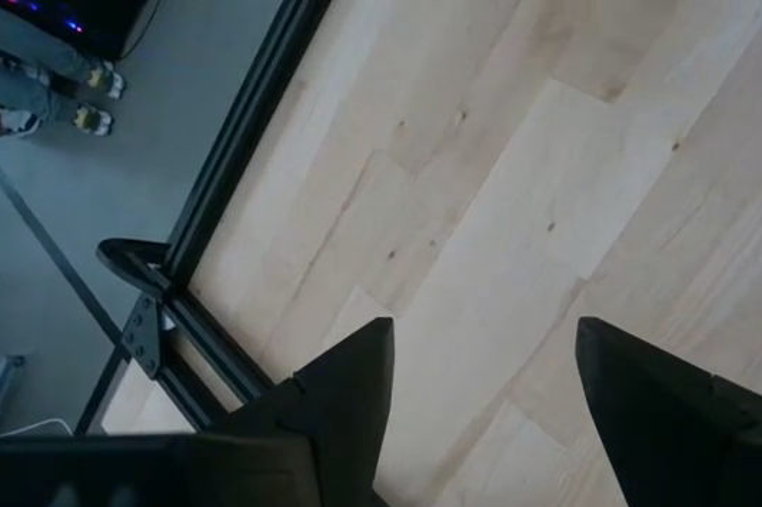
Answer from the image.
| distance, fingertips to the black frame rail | 17 inches |
